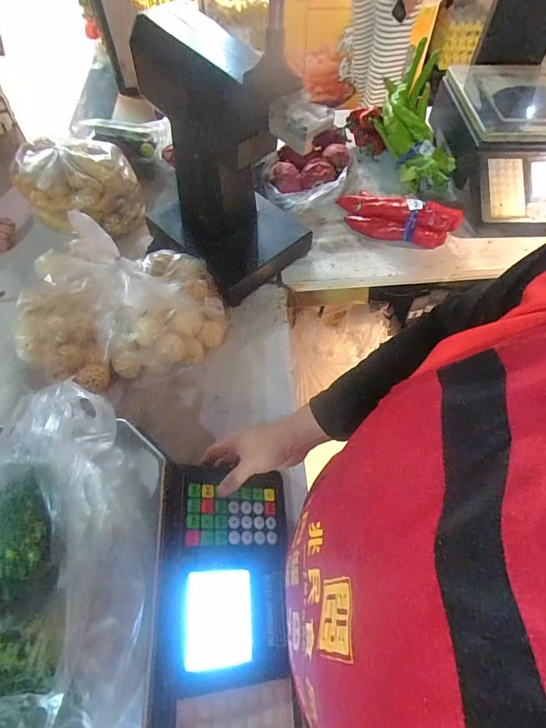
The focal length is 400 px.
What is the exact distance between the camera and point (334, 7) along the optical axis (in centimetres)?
198.7

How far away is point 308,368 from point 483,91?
695mm

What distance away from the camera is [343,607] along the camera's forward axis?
0.25 meters

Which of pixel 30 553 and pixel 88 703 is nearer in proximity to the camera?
pixel 88 703

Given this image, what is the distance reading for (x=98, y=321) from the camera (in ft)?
2.01

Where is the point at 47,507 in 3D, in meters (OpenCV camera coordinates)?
(-0.191, 0.122, 0.349)

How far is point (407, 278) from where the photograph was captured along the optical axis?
0.79 m

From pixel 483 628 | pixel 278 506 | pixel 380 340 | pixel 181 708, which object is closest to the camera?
pixel 483 628

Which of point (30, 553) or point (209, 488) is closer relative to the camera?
point (30, 553)

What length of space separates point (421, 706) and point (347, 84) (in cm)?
265.8

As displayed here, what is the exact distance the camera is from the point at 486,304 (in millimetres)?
336

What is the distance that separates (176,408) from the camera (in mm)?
630

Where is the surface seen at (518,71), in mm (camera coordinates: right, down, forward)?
(557, -663, 870)

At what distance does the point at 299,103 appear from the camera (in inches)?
18.12

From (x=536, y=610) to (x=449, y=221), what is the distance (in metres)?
0.76

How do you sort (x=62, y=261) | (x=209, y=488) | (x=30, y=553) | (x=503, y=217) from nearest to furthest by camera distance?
(x=30, y=553), (x=209, y=488), (x=62, y=261), (x=503, y=217)

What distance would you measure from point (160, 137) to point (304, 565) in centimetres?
92.3

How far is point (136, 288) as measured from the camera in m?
0.60

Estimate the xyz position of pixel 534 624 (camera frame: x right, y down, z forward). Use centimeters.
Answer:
(9.9, 9.8, 15.1)

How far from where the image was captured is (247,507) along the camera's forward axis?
500mm

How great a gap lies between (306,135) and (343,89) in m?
2.20

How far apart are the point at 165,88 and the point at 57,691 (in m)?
0.65

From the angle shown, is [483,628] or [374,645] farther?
[374,645]
